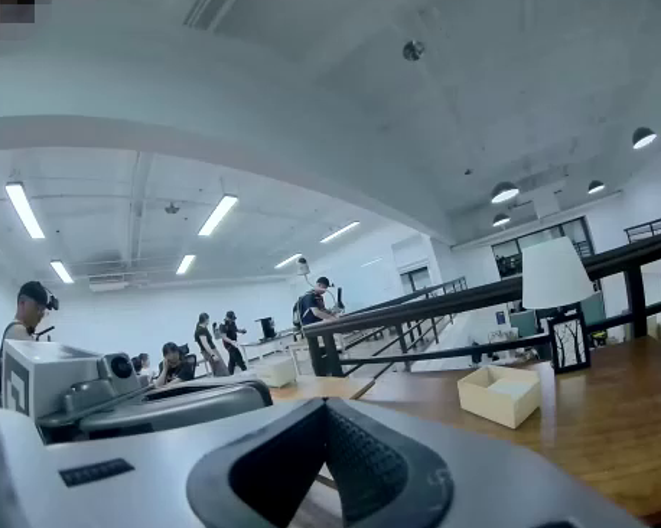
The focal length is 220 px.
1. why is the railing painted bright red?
It isn't red, it's black.
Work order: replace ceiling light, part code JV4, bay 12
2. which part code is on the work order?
The part code is JV4.
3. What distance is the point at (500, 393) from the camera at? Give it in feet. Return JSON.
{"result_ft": 1.1}
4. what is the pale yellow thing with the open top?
It's a small empty-looking box.
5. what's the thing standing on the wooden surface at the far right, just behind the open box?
It's a table lamp with a tree design on its base.
